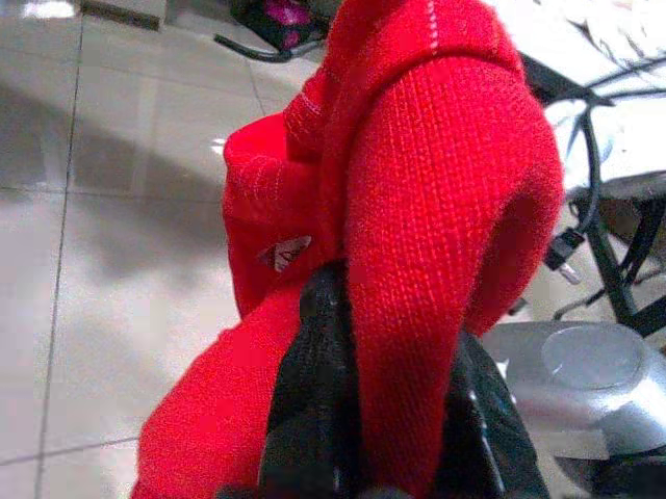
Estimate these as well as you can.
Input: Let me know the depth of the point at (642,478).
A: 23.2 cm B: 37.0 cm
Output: A
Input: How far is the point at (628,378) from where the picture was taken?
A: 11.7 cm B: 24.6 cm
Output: B
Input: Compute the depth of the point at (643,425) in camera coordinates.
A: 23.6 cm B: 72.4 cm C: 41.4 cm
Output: A
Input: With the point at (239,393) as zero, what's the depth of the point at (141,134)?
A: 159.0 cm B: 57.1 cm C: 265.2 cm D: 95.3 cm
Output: D
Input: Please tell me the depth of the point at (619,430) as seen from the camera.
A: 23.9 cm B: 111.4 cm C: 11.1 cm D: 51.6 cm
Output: A
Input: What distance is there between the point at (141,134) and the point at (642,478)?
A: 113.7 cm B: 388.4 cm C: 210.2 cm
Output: A
